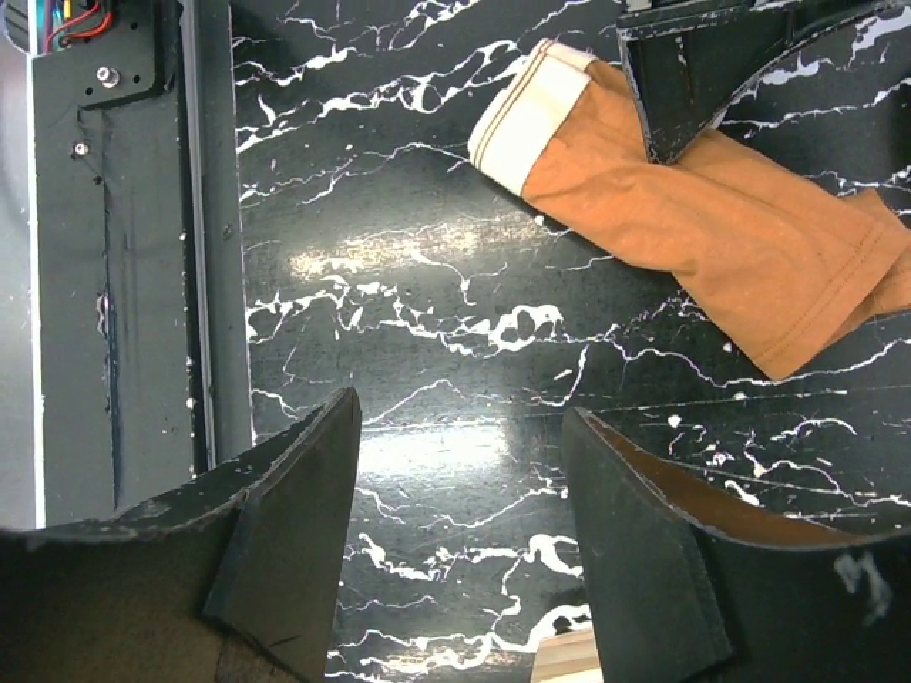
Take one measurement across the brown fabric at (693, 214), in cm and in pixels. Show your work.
Actual size ≈ 18.2 cm
Endpoints: (553, 136), (873, 314)
Size in the image = √((873 - 553)² + (314 - 136)²) = 366 px
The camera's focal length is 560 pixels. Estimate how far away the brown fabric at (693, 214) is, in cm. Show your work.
Distance from the camera = focal length · actual size / size in the image = 560 · 18.2 / 366 = 27.8 cm
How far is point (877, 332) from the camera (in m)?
0.284
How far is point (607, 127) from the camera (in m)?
0.297
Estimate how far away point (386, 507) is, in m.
0.335
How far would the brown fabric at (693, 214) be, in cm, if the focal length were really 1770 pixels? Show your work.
Distance from the camera = focal length · actual size / size in the image = 1770 · 18.2 / 366 = 88.0 cm
